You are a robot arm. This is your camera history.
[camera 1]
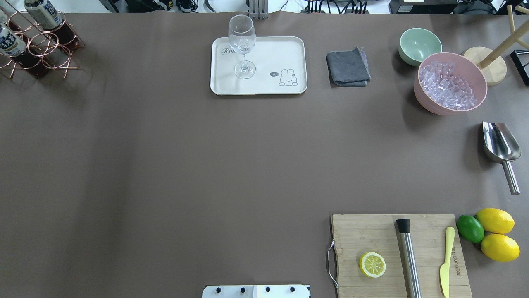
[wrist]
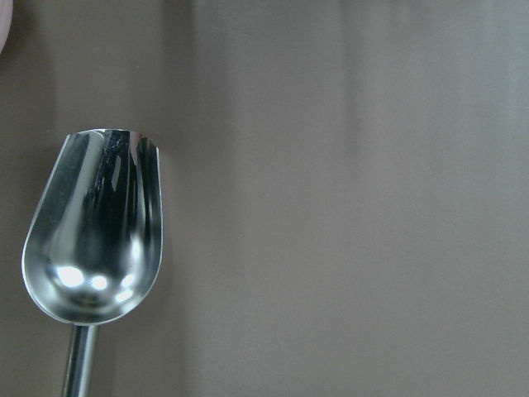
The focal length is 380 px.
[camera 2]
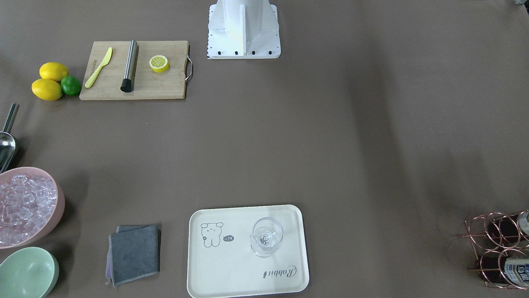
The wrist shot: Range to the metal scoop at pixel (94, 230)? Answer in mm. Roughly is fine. 274 millimetres
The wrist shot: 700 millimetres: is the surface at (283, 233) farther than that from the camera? no
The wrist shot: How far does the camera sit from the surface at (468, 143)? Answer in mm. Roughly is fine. 325 millimetres
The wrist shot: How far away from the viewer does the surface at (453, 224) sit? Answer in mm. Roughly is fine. 327 millimetres
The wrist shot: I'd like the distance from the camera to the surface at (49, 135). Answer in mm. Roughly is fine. 308 millimetres
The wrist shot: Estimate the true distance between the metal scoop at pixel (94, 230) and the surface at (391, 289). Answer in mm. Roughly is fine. 243 millimetres
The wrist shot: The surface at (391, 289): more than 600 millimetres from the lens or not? no
